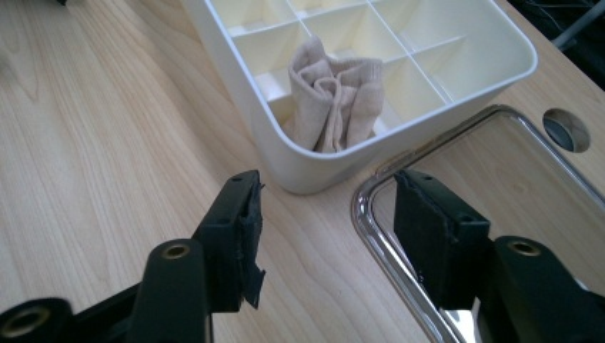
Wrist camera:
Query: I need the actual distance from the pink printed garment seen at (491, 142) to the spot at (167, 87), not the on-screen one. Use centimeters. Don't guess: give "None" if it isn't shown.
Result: None
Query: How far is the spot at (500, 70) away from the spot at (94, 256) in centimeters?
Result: That's roughly 30.6cm.
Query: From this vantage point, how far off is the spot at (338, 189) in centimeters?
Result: Roughly 23.3cm from the viewpoint.
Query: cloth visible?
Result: Yes
